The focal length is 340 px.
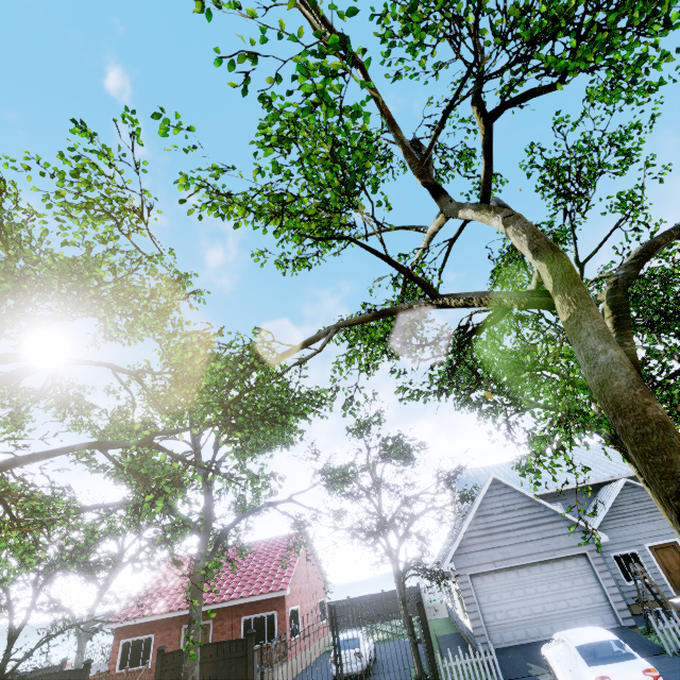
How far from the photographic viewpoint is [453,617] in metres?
22.6

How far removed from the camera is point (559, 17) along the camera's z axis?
16.6 feet

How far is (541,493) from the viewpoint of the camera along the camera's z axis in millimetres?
22203

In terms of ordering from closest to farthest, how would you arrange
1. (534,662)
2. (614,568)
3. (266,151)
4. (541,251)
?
(266,151)
(541,251)
(534,662)
(614,568)

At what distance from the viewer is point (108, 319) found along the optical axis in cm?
858

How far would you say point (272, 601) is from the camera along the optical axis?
18.6 metres

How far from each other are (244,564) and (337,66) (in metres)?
25.6

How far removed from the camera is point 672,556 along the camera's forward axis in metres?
17.6

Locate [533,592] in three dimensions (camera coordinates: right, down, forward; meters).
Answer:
(8.05, 10.47, 14.11)

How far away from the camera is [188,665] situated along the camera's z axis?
11180 mm

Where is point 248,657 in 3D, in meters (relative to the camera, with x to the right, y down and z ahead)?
(-3.52, 12.16, 13.04)

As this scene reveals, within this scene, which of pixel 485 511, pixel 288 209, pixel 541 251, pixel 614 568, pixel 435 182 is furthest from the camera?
pixel 614 568

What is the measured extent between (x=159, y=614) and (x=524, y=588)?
18.8 m

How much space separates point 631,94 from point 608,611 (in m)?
17.6

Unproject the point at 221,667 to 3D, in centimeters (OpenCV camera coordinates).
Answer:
(-455, 1259, 1306)

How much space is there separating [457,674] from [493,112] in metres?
18.1

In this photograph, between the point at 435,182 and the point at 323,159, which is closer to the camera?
the point at 323,159

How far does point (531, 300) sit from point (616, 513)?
854 inches

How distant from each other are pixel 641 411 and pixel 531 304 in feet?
6.19

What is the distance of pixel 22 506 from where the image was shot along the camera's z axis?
865 cm

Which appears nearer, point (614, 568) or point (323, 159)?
point (323, 159)

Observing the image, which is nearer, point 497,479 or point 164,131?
point 164,131

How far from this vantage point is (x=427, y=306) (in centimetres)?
636
